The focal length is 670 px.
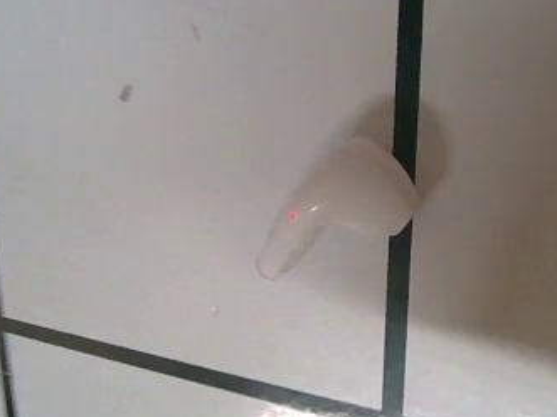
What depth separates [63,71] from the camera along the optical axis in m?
0.136

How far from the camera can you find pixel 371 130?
10.8cm

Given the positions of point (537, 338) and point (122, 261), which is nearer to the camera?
point (537, 338)

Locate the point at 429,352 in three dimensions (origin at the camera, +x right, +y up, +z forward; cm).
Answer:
(2.6, -2.5, 11.1)

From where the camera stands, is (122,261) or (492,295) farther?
(122,261)

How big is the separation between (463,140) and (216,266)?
54 millimetres

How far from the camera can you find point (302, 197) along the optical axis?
117 mm

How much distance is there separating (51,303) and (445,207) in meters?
0.094

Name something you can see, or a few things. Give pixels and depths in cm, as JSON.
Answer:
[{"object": "loose white earbud", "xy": [337, 209], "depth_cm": 11.4}]

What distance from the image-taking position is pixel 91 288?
146 mm

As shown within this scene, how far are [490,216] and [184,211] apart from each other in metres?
0.058

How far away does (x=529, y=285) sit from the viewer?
10.1 cm

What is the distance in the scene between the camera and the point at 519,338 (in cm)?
10.3

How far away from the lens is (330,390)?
0.123 m

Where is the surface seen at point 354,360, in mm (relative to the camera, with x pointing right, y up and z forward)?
(14, -28, 119)

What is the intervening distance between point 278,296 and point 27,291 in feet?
0.217

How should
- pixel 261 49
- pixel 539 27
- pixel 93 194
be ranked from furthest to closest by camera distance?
pixel 93 194
pixel 261 49
pixel 539 27

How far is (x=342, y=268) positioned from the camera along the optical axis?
4.57 inches
